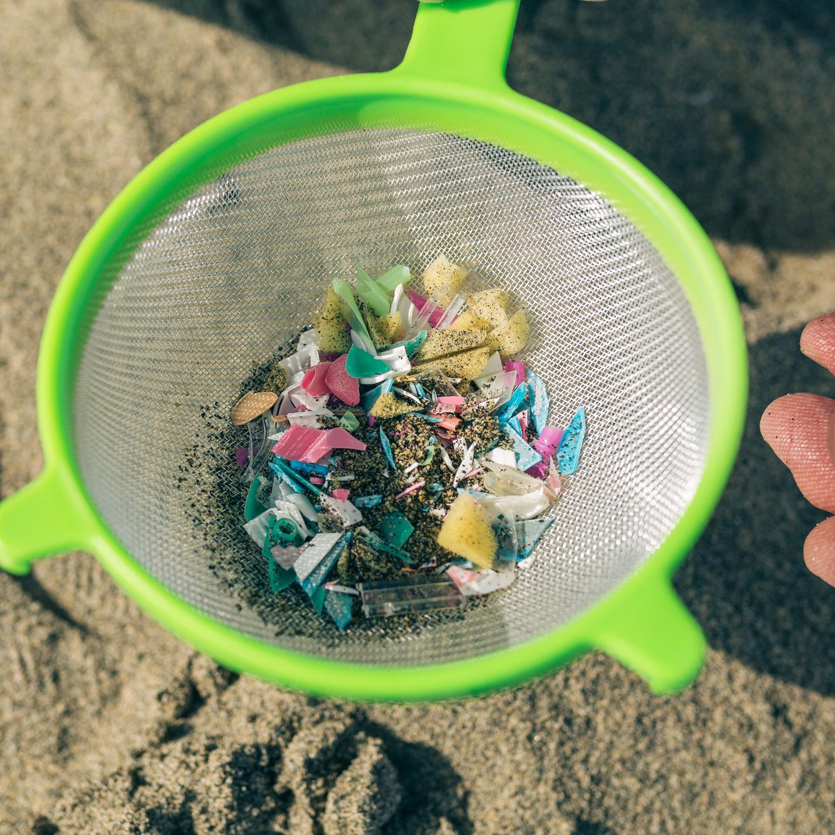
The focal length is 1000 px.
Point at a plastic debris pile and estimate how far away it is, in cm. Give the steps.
Position in the image: (403, 447)
Edge pixels: (329, 616), (466, 272)
Span in pixels = sqrt((466 - 329)^2 + (616 - 272)^2) = 370 px
Actual span ≈ 7.8 cm
Depth = focal length * actual span / span in pixels = 1000 * 7.8 / 370 = 21.1 cm
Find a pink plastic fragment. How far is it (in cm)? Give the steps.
Position in the image: (313, 442)
Edge pixels: (273, 447), (363, 442)
Span in pixels = sqrt((363 - 273)^2 + (447 - 442)^2) = 90 px
Actual span ≈ 1.9 cm
Depth = focal length * actual span / span in pixels = 1000 * 1.9 / 90 = 21.1 cm
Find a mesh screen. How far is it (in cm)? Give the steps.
Position in the image: (276, 289)
Edge pixels: (80, 365), (703, 374)
Span in pixels = sqrt((703 - 80)^2 + (374 - 365)^2) = 623 px
Actual span ≈ 12.5 cm
Depth = focal length * actual span / span in pixels = 1000 * 12.5 / 623 = 20.1 cm
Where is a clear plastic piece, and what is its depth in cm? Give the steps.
Position in the image: (408, 595)
Edge pixels: (360, 598), (461, 592)
Span in pixels = sqrt((461 - 360)^2 + (598 - 592)^2) = 101 px
Actual span ≈ 2.0 cm
Depth = focal length * actual span / span in pixels = 1000 * 2.0 / 101 = 19.8 cm
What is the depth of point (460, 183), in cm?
20.5
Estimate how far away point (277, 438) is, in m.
0.211
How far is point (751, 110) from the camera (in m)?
0.262
